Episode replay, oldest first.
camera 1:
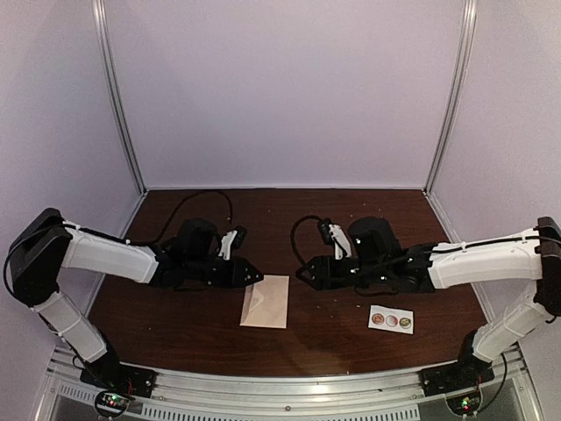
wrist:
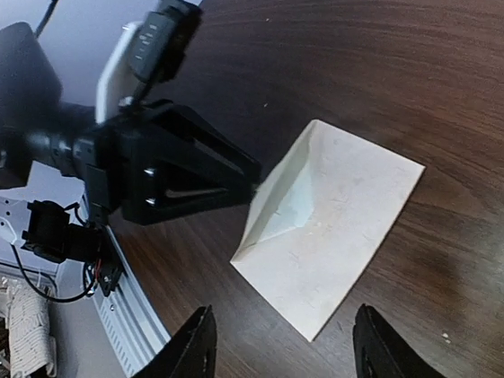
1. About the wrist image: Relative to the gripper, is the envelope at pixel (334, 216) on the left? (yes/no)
no
